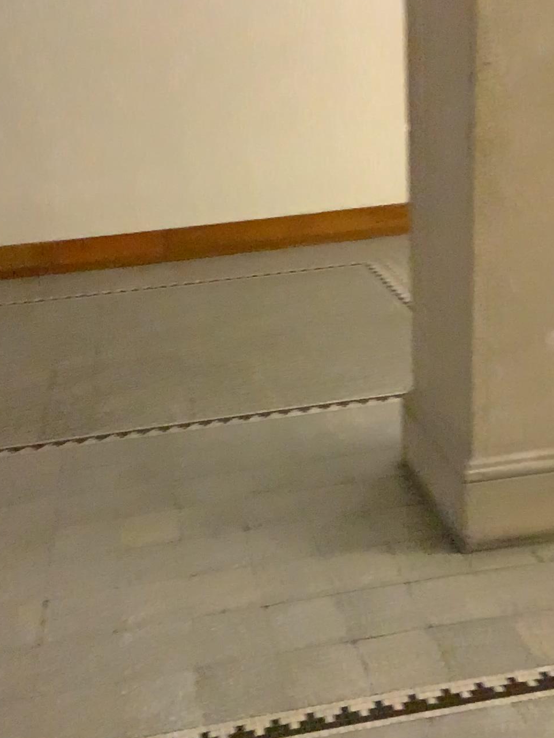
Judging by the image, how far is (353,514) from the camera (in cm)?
293

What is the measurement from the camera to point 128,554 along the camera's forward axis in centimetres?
281

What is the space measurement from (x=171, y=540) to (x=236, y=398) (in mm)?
1094

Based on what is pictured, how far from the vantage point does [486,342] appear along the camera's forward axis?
2495 mm

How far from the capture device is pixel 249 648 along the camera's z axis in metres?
2.35

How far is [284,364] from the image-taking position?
420 cm

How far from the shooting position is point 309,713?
212cm

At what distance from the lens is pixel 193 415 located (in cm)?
374

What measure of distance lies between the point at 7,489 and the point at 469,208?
191cm

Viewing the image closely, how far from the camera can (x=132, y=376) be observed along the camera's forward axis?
165 inches

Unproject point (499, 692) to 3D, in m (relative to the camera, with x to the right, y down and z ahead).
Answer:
(0.52, 0.75, 2.14)

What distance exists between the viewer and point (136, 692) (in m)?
2.23

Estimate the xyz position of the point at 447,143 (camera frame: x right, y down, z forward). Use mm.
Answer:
(452, -596, 2406)

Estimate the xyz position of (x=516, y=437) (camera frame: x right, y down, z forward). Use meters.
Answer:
(0.69, 0.20, 2.63)

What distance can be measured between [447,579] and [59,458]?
5.24 feet
